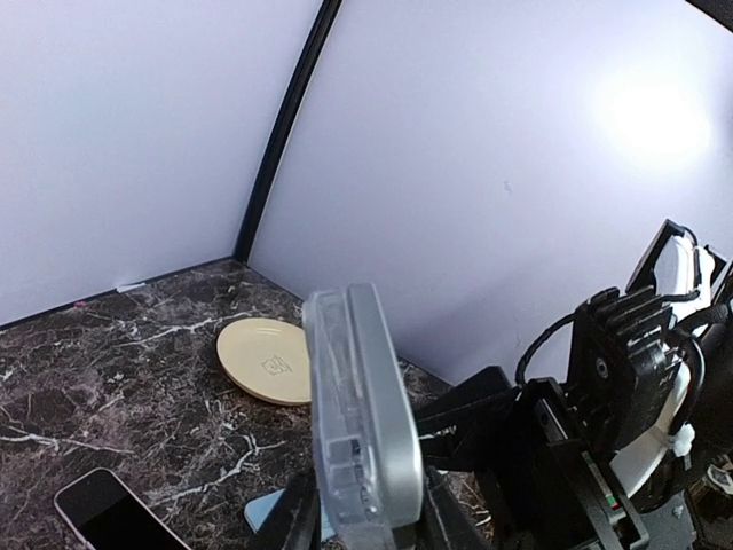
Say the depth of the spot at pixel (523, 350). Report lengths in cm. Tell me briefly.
In camera coordinates, the spot at pixel (523, 350) has a depth of 74.5 centimetres.
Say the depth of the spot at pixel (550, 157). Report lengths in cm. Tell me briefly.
In camera coordinates, the spot at pixel (550, 157) has a depth of 65.1 centimetres.
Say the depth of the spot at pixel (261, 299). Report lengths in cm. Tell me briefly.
In camera coordinates, the spot at pixel (261, 299) has a depth of 78.2 centimetres.
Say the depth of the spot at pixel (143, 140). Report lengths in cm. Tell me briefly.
In camera coordinates, the spot at pixel (143, 140) has a depth of 54.5 centimetres.
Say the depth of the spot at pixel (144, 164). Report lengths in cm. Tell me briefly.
In camera coordinates, the spot at pixel (144, 164) has a depth of 57.2 centimetres.
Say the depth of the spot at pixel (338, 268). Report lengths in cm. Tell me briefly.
In camera coordinates, the spot at pixel (338, 268) has a depth of 88.3 centimetres.
